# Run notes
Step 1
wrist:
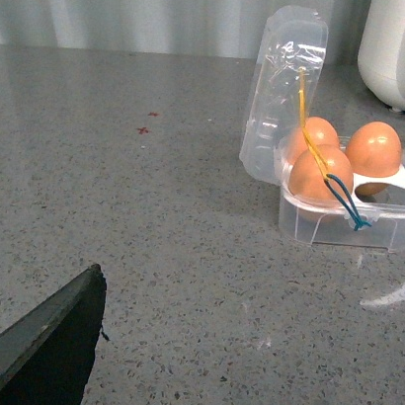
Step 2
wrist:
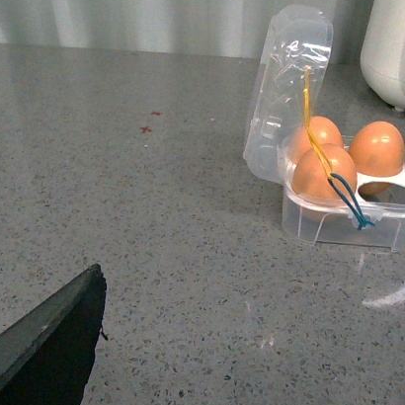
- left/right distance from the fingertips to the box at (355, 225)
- Around 71 mm to the right.
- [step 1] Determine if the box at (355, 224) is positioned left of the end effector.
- no
